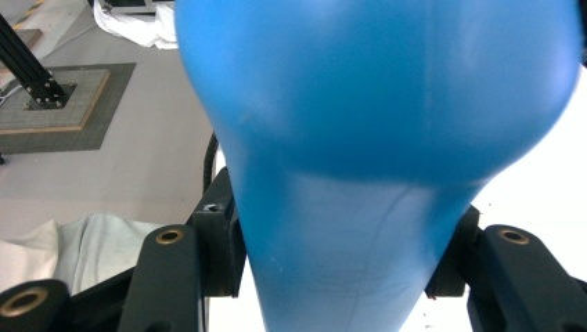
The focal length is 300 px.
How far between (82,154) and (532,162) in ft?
4.730

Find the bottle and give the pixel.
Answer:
(374,89)

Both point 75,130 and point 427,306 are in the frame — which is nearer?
point 427,306

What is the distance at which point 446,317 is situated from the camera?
0.253m

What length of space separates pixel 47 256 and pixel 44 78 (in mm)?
1308

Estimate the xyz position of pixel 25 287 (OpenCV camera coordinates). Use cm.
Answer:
(-5.0, 2.3, 5.6)

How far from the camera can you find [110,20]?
5.598 ft

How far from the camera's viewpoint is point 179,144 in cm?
125.3

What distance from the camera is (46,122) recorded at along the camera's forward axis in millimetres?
1307

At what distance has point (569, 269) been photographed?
0.907 feet

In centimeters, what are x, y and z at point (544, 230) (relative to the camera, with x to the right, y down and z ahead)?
(25.3, 6.5, 30.0)

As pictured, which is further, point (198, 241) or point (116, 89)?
point (116, 89)

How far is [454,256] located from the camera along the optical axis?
0.076 m

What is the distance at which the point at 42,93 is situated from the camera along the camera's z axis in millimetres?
1322

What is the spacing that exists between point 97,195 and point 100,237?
814 mm

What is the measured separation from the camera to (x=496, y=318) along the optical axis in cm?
6.3

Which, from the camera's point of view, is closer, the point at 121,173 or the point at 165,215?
the point at 165,215
